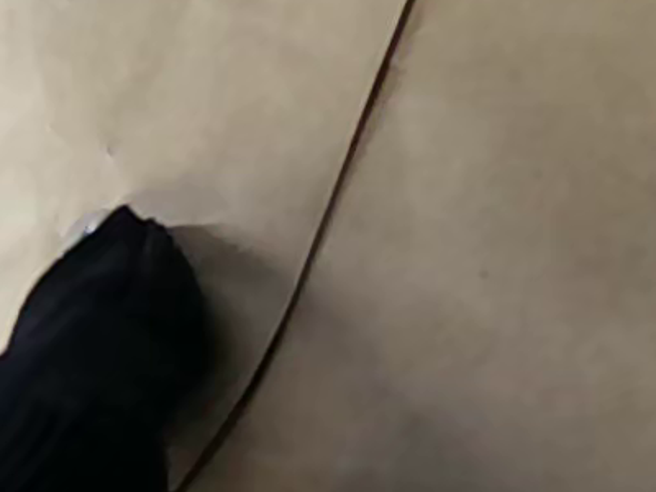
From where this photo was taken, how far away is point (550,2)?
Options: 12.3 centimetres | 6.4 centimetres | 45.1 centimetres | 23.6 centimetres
12.3 centimetres
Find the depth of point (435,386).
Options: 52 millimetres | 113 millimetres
113 millimetres
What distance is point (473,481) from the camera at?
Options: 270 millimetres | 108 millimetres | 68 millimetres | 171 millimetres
108 millimetres
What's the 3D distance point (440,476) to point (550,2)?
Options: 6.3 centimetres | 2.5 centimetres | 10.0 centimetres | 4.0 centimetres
6.3 centimetres
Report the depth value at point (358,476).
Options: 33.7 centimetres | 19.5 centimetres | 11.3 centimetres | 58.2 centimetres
11.3 centimetres
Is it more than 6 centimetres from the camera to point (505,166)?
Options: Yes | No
Yes
